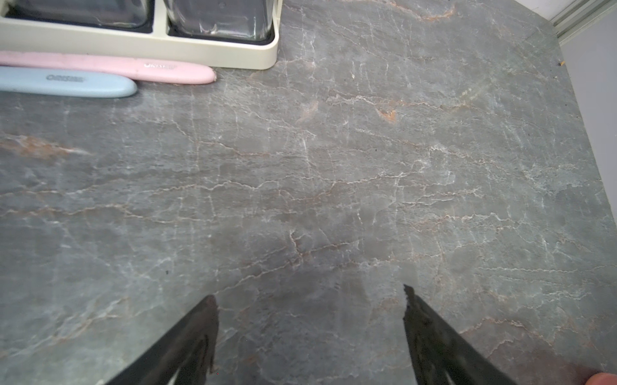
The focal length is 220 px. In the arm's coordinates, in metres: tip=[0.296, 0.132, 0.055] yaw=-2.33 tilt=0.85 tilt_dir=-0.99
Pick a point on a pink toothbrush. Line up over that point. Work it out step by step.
Pink toothbrush: pixel (168, 71)
Going straight down, the gripper lands at: (293, 299)
Error right in the picture ≈ -0.094 m
Error up in the picture ≈ 0.133 m
Picture right, in the arm's axes = (cos(yaw), sin(yaw)) = (cos(-2.33), sin(-2.33)) = (-0.688, -0.725)
Picture up, in the arm's axes = (-sin(yaw), cos(yaw)) = (0.725, -0.688)
Move = error right × picture right + error up × picture up = -0.094 × (-0.688, -0.725) + 0.133 × (0.725, -0.688) = (0.161, -0.023) m
Goal = tip + move = (0.296, 0.132) + (0.161, -0.023) = (0.457, 0.109) m
Distance to move = √(0.161² + (-0.023)²) = 0.163 m
Lined up already (within 0.02 m)? 0.163 ≥ 0.02, so no
